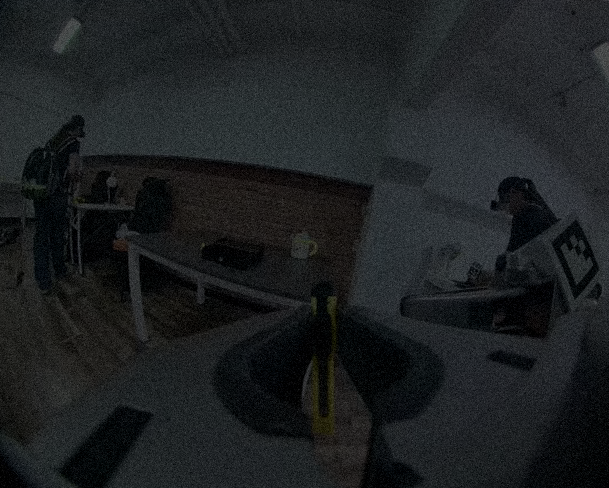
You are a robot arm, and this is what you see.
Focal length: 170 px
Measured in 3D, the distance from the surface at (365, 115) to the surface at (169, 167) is 7.2ft.
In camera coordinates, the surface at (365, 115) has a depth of 4.0ft.
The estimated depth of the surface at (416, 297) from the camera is 0.4ft.
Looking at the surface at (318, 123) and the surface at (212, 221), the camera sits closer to the surface at (318, 123).
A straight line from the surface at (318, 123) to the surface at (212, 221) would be 4.6ft long.
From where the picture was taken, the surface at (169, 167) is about 5.4ft away.
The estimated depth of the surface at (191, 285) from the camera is 5.8ft.
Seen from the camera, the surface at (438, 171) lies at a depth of 3.9ft.
